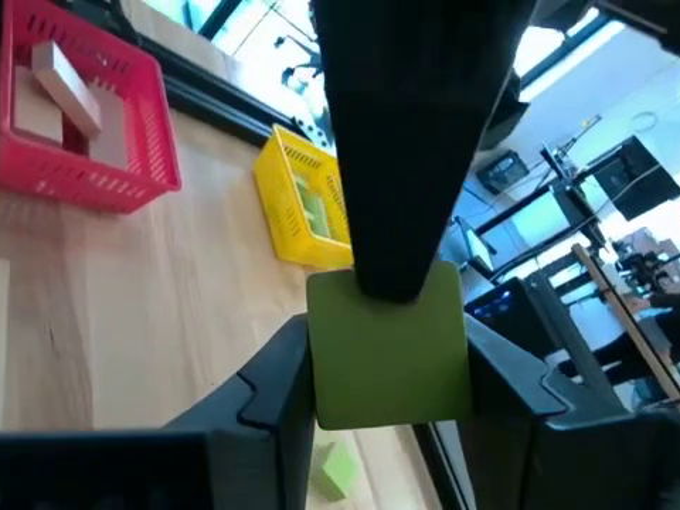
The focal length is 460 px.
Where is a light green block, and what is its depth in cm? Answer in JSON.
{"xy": [388, 347], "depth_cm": 8.8}
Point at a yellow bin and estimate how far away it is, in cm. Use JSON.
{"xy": [301, 224], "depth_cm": 45.1}
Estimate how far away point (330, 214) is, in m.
0.561
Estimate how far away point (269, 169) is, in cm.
49.5
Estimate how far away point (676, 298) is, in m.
2.834
